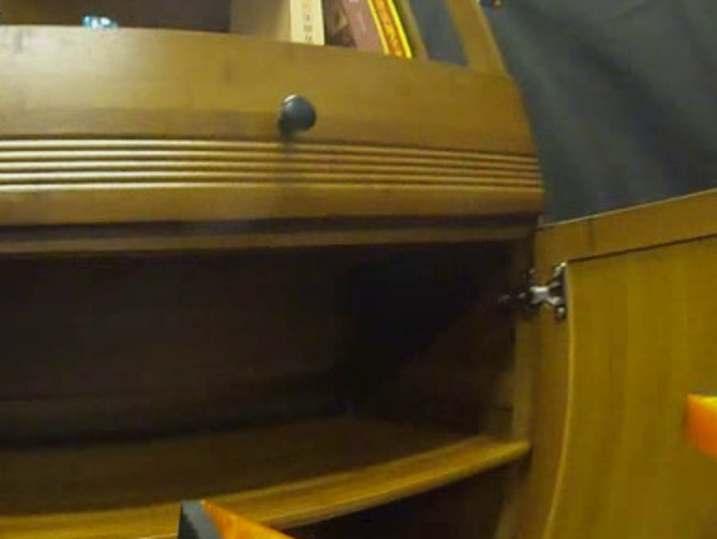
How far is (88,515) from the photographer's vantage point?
0.393 metres

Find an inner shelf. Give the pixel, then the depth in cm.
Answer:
(198, 478), 51.7 cm

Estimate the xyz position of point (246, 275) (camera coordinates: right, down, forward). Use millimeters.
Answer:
(-144, 8, 755)

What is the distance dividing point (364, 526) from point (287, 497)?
40.6cm

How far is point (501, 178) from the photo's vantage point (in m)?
0.525

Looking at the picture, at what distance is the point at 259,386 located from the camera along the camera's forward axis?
0.778 metres

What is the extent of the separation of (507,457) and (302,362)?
1.168 ft

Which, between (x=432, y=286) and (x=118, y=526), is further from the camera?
(x=432, y=286)

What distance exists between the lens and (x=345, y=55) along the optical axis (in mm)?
450

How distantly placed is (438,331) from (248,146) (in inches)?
15.26

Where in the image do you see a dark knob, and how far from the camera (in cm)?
(295,114), 39.6 cm

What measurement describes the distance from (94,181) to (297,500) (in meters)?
0.328

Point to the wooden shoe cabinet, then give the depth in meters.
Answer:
(198, 163), 0.362 meters

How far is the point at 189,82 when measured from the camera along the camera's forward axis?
36.9 centimetres

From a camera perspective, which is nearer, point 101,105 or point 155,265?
point 101,105

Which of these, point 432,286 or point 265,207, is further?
point 432,286

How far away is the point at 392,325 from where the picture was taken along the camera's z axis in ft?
2.508

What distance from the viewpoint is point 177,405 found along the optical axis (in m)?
0.712

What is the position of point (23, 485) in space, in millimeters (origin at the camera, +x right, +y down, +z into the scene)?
(-280, 233, 448)

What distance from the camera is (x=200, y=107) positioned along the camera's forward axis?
14.57 inches
